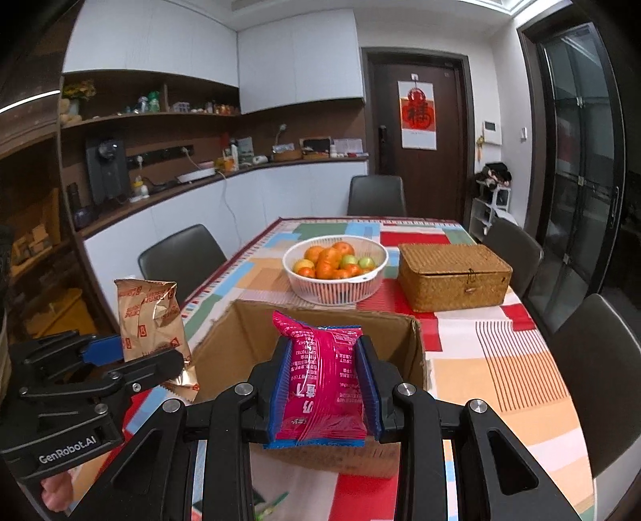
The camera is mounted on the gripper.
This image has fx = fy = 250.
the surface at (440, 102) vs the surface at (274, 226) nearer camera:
surface at (274, 226)
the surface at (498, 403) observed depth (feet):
0.9
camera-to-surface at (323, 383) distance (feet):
0.3
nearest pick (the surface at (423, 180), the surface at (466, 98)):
surface at (466, 98)
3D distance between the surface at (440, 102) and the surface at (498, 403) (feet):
8.0
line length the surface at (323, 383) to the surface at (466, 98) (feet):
8.1
